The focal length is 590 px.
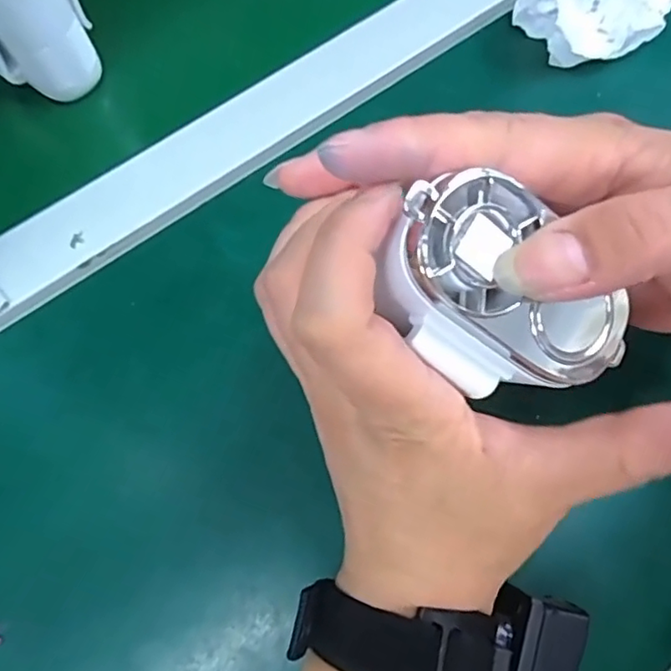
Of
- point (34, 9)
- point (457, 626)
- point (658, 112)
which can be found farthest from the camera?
point (658, 112)

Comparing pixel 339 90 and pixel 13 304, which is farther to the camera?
pixel 339 90

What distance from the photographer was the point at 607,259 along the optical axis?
0.134m

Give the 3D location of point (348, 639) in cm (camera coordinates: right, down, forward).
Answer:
(0.4, 9.5, 18.3)

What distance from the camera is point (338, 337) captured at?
5.39 inches

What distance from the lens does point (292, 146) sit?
0.325 m

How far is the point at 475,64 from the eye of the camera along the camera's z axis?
341mm

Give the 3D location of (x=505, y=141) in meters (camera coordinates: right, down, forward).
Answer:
(0.043, -0.048, 0.147)

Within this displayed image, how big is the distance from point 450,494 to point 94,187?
253 millimetres

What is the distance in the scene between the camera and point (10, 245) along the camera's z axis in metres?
0.303

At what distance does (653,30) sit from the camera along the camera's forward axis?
31.7 cm

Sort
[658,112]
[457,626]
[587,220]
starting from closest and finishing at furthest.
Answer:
[587,220] → [457,626] → [658,112]

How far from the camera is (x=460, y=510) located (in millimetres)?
157

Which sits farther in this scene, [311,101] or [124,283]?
[311,101]

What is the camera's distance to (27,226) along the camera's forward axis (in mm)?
308

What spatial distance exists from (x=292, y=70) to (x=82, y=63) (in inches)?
4.42

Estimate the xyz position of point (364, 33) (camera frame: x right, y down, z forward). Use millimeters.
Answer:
(18, -178, 350)

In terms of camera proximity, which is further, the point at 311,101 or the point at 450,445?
the point at 311,101

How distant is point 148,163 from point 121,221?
0.122ft

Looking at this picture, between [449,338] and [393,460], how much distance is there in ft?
0.121

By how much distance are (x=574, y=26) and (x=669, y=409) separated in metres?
0.295

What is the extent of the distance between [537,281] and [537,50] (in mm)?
263

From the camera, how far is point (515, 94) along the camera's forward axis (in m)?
0.338
